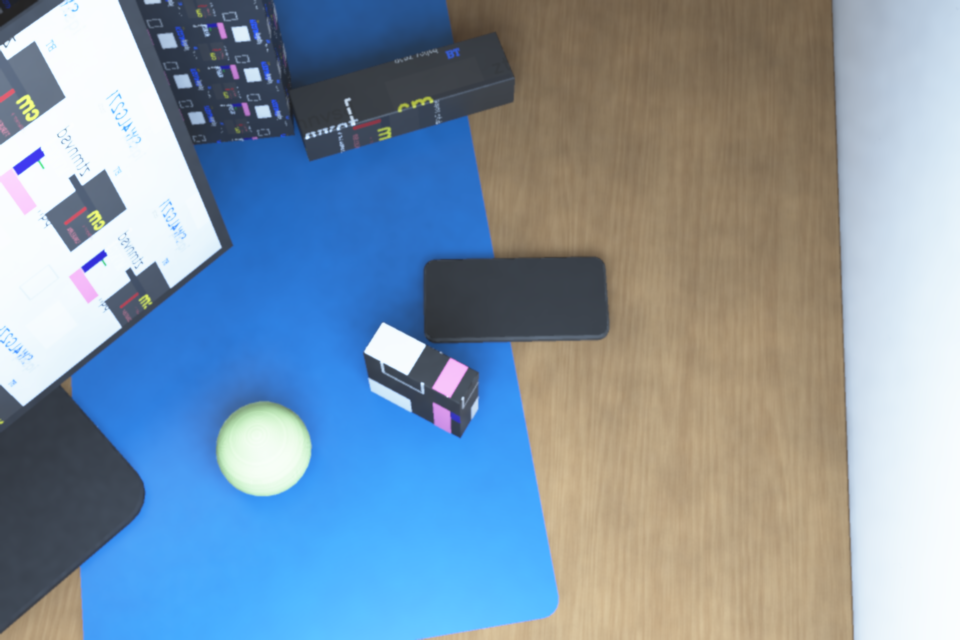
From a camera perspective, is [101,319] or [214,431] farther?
[214,431]

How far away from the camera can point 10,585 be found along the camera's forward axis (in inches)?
34.41

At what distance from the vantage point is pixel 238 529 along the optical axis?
0.900 metres

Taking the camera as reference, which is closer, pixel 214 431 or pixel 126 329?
pixel 126 329

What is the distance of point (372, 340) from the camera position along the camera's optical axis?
2.849ft

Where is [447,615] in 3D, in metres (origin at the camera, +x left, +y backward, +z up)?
(0.023, -0.879, -0.207)

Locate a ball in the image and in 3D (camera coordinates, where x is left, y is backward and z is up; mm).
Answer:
(263, 448), at (148, -856, -88)

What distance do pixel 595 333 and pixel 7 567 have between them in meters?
0.456

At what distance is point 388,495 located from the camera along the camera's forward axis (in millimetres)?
911

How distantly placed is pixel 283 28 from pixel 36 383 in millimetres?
393

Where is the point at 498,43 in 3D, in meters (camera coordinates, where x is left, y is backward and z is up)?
(-0.015, -1.015, 0.224)

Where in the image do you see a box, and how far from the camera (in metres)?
[422, 379], 0.858 metres

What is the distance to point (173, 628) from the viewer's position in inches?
34.40

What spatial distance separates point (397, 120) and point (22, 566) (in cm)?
43.7

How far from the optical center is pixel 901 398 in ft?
2.692

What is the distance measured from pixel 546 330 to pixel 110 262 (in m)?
0.330

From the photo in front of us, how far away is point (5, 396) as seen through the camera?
812mm

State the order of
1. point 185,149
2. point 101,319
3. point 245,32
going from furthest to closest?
point 245,32, point 101,319, point 185,149

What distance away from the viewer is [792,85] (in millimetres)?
1048
